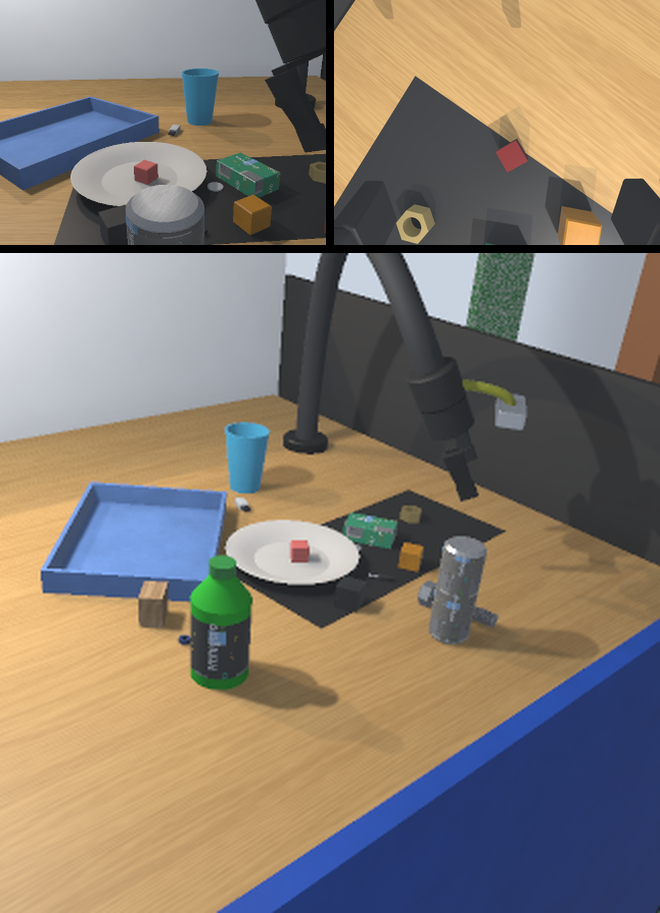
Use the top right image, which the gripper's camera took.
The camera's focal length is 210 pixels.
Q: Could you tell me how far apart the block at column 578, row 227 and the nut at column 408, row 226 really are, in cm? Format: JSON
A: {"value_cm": 17.8}
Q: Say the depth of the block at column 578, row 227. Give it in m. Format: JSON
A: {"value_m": 0.189}
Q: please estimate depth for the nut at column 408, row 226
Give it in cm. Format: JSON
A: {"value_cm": 23.7}
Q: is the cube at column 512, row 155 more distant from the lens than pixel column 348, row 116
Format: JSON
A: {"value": false}
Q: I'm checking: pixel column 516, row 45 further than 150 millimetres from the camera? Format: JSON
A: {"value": true}
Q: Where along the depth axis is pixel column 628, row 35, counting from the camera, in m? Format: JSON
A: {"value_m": 0.211}
